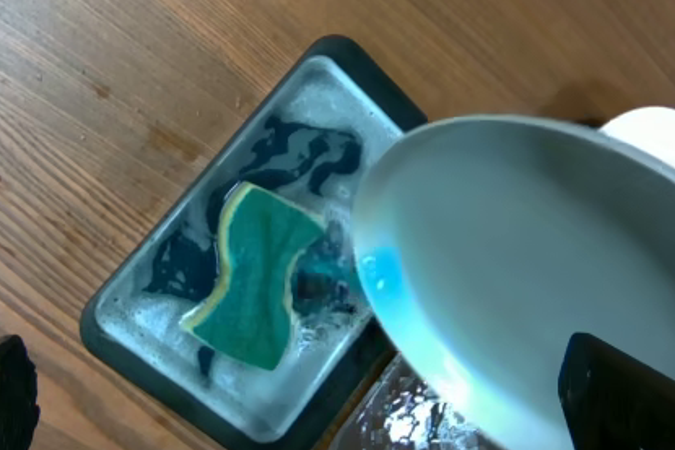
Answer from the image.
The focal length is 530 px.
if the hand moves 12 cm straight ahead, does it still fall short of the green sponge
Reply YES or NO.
YES.

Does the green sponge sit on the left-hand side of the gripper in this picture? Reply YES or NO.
YES.

